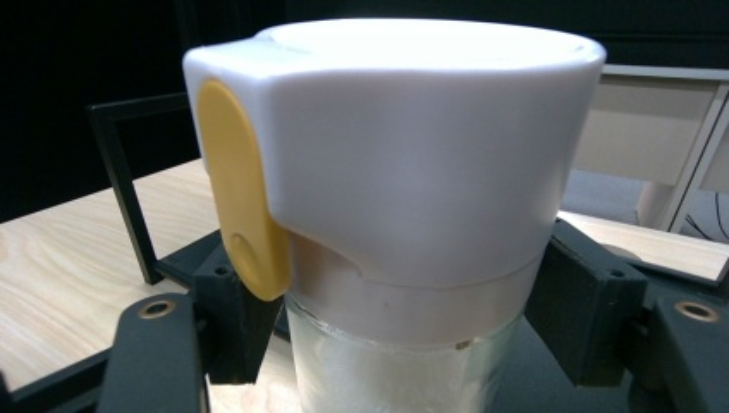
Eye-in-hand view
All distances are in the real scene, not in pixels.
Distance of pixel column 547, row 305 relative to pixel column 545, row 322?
0.4 cm.
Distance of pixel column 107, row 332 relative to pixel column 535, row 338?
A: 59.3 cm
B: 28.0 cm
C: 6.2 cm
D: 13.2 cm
B: 28.0 cm
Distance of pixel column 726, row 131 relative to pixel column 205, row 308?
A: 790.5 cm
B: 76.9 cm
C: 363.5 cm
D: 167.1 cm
D: 167.1 cm
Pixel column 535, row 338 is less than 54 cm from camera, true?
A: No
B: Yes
B: Yes
